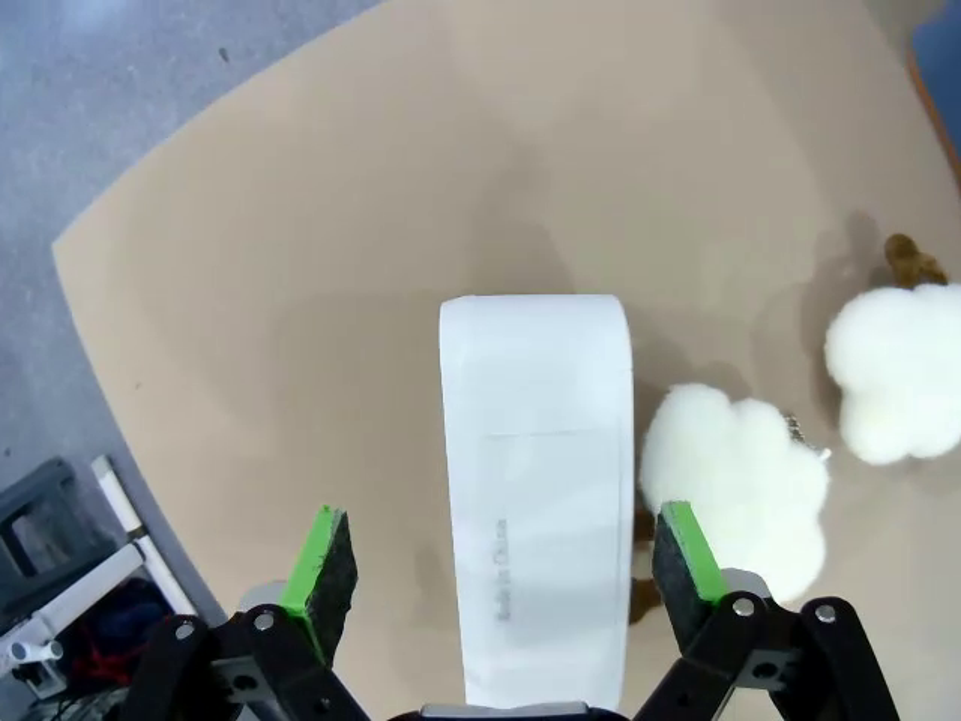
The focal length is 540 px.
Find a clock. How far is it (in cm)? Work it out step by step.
Position in the image: (536, 497)
Opposite edges: (449, 502), (631, 502)
Apparent span = 631 - 449 = 182 px
Actual span ≈ 4.6 cm
Depth = focal length · actual span / apparent span = 540 · 4.6 / 182 = 13.6 cm
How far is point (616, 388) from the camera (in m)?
0.130
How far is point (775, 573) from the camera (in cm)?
16.9
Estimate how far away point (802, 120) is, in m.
0.182
